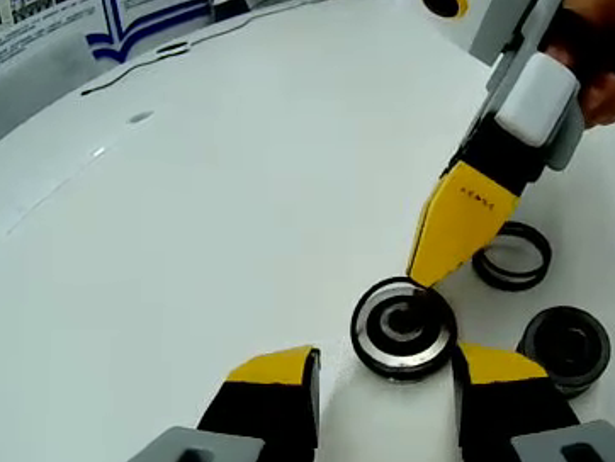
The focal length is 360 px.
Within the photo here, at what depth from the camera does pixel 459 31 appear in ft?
0.502

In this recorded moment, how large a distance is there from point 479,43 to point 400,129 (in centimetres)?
15.6

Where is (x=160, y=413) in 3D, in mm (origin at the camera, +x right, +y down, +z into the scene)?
(-76, 91, 152)

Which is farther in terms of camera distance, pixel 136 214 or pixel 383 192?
pixel 136 214

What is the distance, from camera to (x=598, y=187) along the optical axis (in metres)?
0.199

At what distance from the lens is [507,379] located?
3.11 inches

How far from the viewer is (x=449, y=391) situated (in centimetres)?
13.7

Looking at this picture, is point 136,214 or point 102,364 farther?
point 136,214

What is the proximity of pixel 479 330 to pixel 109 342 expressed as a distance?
0.676 feet

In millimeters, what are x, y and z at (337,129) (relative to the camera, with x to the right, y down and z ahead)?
(27, -94, 326)

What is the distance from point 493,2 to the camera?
4.81 inches

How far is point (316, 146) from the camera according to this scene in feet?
1.012

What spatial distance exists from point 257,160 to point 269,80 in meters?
0.223

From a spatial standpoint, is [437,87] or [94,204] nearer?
[94,204]

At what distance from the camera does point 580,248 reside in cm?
16.8

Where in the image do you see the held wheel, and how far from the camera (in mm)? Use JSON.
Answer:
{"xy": [405, 328], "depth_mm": 144}

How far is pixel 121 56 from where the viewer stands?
1.933 meters

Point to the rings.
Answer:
(512, 255)

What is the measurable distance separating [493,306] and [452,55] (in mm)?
444
